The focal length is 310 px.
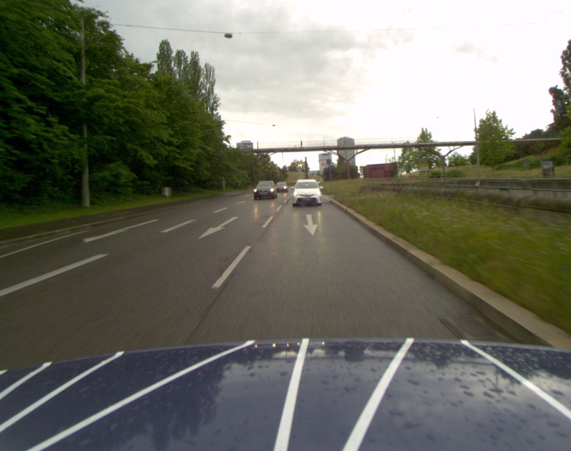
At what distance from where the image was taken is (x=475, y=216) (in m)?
6.97

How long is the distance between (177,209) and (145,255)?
488 inches

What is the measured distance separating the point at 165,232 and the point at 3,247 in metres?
4.00

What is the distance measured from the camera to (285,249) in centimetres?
785

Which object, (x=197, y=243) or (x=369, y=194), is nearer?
(x=197, y=243)

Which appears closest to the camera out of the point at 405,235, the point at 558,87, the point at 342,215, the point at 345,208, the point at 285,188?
the point at 405,235

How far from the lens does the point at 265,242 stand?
859 centimetres

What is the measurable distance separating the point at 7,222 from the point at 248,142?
52496mm

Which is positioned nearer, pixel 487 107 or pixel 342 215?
pixel 342 215

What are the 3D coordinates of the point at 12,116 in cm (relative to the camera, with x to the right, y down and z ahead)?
(-1083, -439, 1267)

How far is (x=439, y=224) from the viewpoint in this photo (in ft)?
23.8

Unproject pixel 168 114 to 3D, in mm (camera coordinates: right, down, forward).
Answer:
(-9807, -9384, 25826)

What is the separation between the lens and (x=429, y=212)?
27.5 feet

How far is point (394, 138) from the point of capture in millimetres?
63115

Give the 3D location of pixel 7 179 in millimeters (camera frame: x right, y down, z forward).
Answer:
(-12207, -2097, 14413)

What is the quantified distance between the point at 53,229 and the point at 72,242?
2.78m

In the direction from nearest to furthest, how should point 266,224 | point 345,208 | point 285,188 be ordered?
point 266,224 → point 345,208 → point 285,188

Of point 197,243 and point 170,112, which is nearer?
point 197,243

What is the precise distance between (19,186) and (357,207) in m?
15.3

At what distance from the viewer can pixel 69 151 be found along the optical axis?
51.0ft

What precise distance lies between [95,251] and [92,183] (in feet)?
46.8

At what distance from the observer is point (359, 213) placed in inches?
475

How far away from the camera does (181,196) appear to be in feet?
107
